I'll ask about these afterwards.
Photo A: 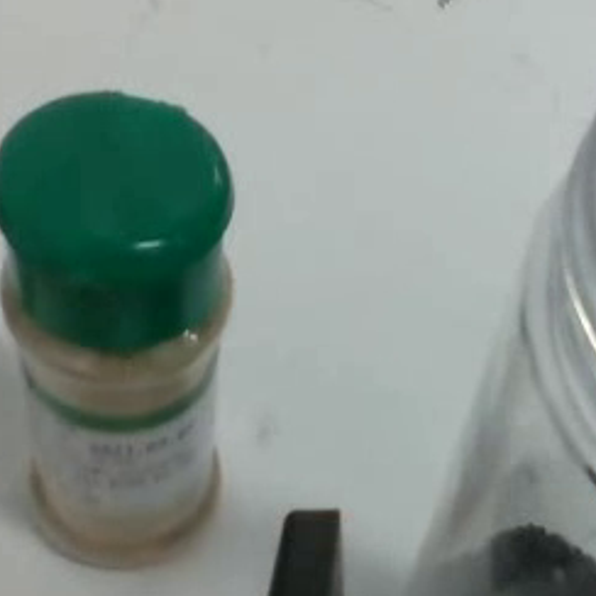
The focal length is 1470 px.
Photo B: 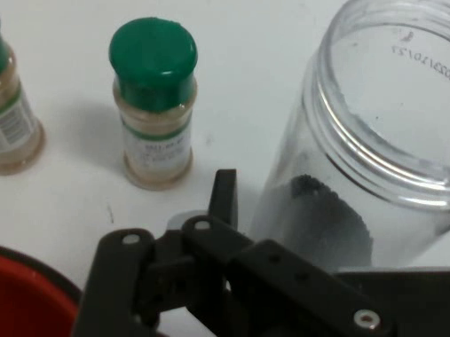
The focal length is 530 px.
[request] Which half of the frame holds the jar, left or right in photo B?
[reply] Left
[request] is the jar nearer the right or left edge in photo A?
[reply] Left
